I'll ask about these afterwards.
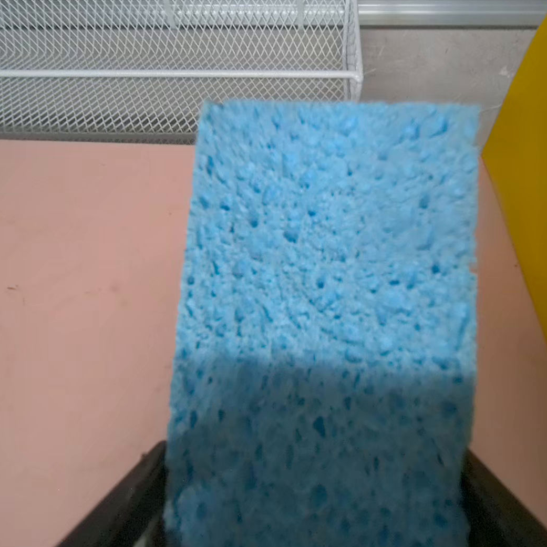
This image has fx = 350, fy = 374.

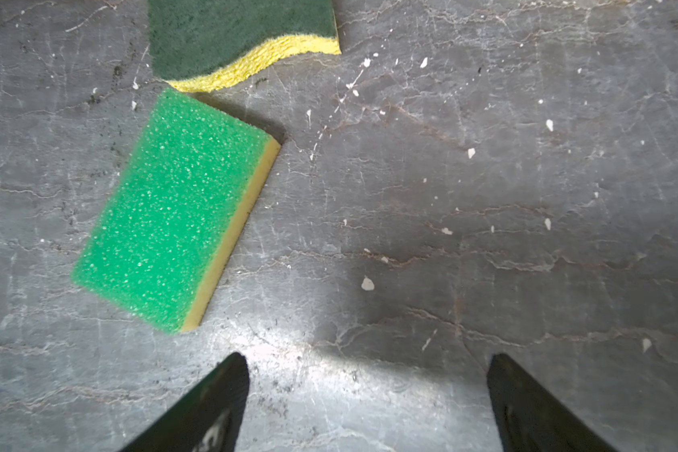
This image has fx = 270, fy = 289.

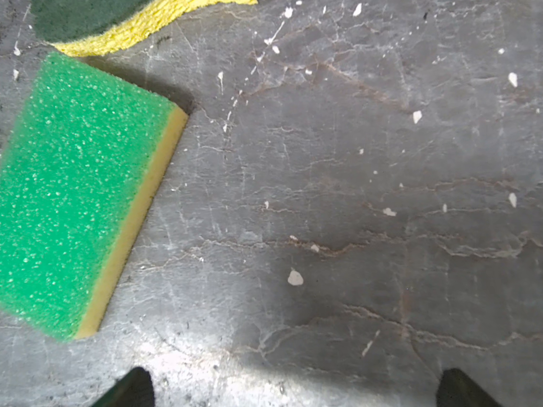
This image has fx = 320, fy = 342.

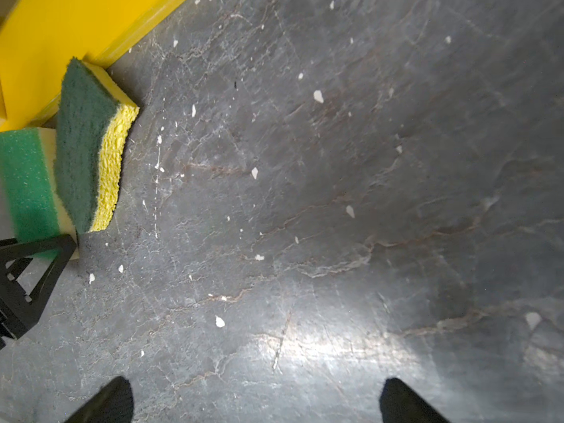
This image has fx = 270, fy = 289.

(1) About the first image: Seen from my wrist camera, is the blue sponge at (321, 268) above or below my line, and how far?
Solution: Nudge it 5.4 cm up.
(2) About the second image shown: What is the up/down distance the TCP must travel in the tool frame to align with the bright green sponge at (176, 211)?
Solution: Moving 2.0 cm up aligns it.
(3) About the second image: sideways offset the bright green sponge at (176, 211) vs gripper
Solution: Something like 10.5 cm left.
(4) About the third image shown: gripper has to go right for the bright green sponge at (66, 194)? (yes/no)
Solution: no
